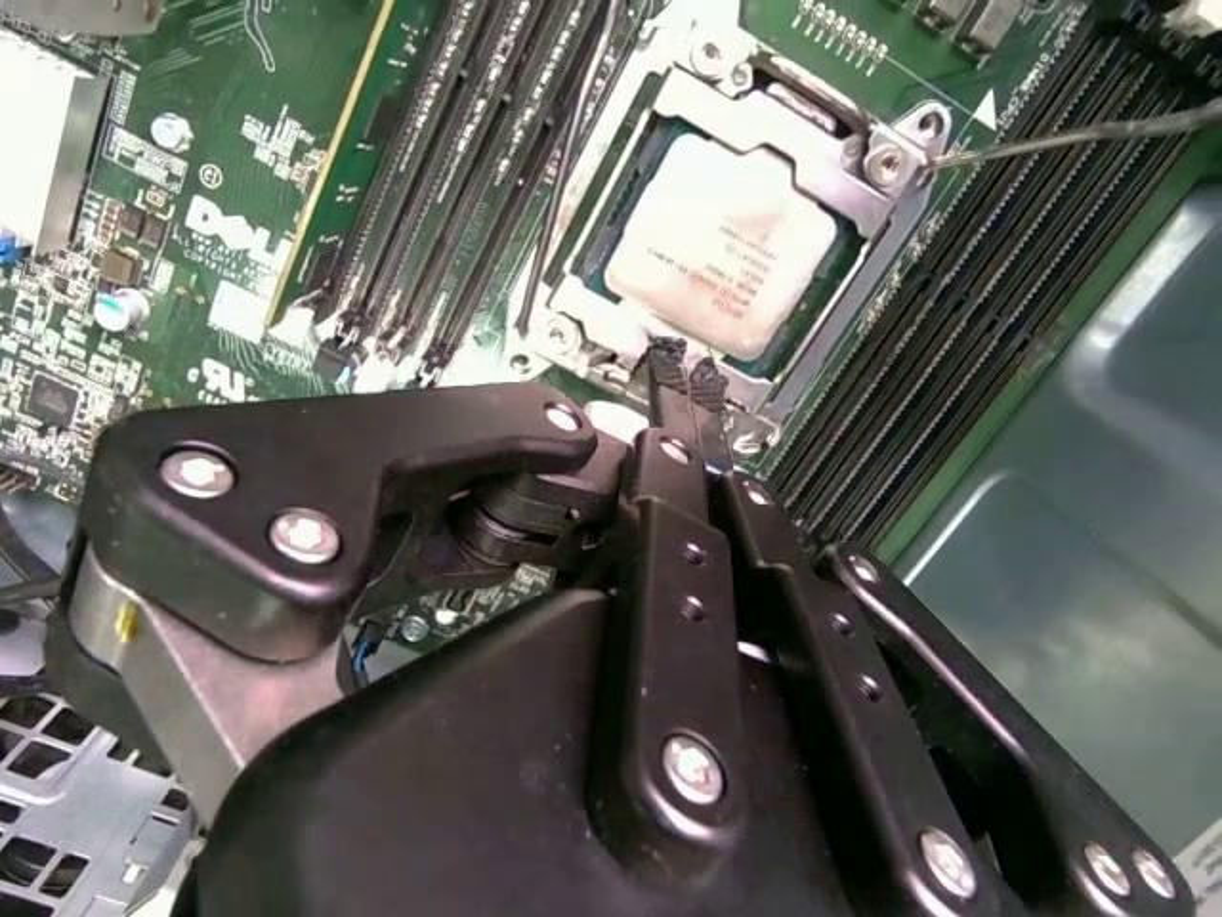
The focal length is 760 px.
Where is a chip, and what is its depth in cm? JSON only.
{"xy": [722, 247], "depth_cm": 17.2}
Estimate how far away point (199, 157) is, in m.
0.170
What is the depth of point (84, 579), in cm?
7.2
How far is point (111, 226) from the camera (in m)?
0.175
